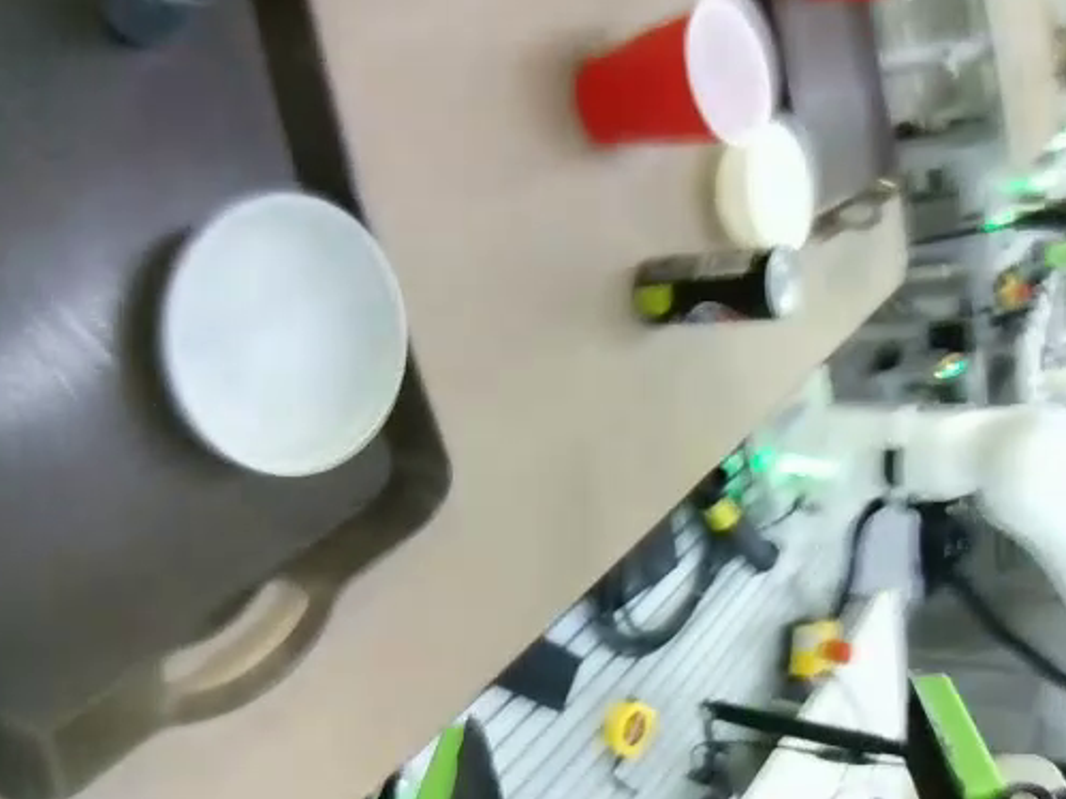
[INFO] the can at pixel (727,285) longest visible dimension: 11.3 cm
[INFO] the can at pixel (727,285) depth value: 48.8 cm
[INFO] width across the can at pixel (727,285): 4.5 cm
